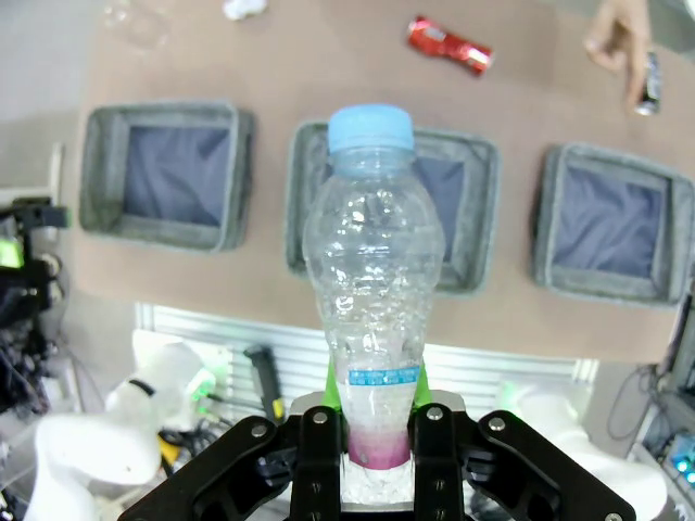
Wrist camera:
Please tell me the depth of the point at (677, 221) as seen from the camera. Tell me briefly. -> It's 497 mm away.
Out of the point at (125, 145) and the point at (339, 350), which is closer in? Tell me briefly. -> Closer: the point at (339, 350)
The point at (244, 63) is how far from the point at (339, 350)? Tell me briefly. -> Roughly 603 mm in a straight line.
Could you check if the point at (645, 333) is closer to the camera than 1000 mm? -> Yes.
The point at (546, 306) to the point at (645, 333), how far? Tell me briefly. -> I'd say 236 mm.
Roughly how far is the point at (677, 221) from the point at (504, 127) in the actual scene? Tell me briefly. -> That's roughly 344 mm.
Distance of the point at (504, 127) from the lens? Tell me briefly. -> The point at (504, 127) sits about 555 mm away.
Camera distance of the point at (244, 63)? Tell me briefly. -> It's roughly 574 mm from the lens.
